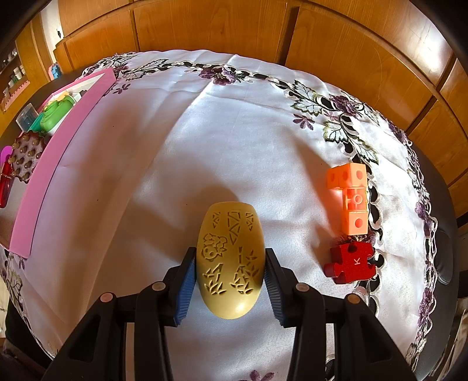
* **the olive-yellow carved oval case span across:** 4.1 centimetres
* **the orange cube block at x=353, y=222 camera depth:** 12.0 centimetres
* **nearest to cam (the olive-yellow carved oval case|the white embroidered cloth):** the olive-yellow carved oval case
